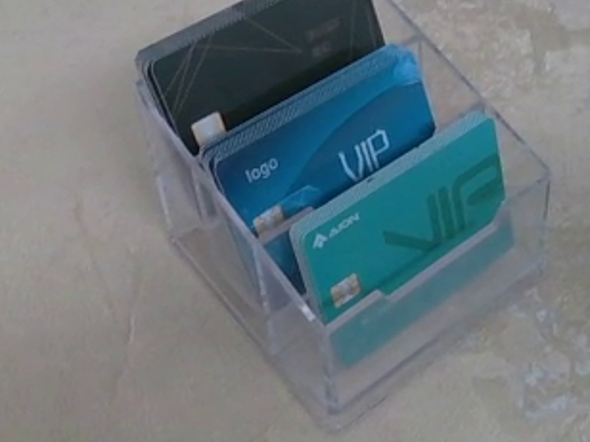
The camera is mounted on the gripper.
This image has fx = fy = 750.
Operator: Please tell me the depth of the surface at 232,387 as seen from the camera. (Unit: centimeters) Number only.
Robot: 25.3
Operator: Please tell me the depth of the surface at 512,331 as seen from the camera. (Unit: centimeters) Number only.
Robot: 27.7
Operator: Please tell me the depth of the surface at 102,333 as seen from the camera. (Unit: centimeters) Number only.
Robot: 25.8
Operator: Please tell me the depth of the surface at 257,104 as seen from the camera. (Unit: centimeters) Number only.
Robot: 25.4
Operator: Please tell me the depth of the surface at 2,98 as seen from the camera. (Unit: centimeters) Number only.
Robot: 31.4
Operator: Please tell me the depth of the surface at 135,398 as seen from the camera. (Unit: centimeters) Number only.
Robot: 24.6
